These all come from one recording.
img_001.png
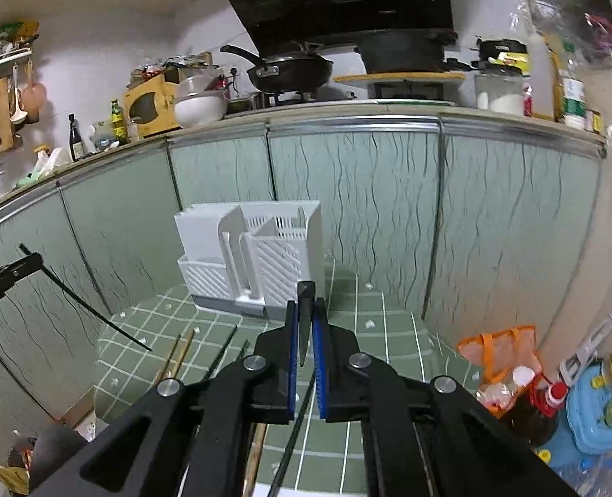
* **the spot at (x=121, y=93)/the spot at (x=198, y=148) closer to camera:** the spot at (x=198, y=148)
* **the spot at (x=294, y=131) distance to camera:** 0.660 meters
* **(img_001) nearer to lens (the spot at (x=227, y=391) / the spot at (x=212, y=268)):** the spot at (x=227, y=391)
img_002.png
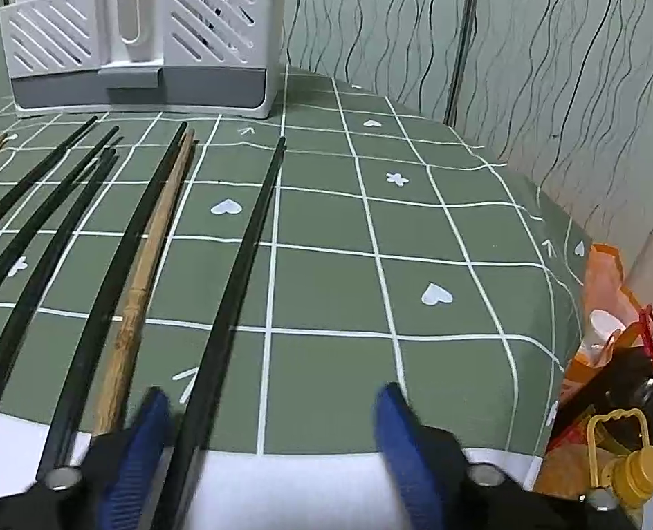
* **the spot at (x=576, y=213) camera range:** 0.626 meters
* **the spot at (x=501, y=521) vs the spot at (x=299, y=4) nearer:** the spot at (x=501, y=521)
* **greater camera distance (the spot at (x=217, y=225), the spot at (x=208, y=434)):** the spot at (x=217, y=225)
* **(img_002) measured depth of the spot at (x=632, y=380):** 0.399 meters
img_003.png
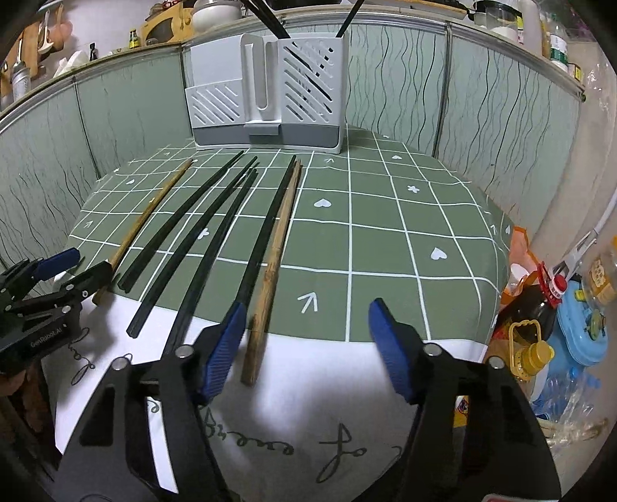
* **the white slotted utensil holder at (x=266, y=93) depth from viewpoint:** 0.265 meters
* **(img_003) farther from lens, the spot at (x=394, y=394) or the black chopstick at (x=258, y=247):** the black chopstick at (x=258, y=247)
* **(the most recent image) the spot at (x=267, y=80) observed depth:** 0.253 meters
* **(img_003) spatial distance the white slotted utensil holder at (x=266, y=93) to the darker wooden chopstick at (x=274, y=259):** 0.239 meters
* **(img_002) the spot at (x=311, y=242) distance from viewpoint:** 0.196 meters
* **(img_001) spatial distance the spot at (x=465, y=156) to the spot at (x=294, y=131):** 0.419 meters
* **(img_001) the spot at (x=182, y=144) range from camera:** 0.842 meters
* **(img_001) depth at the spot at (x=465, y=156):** 0.494 meters
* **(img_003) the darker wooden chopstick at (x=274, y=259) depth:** 0.160 meters
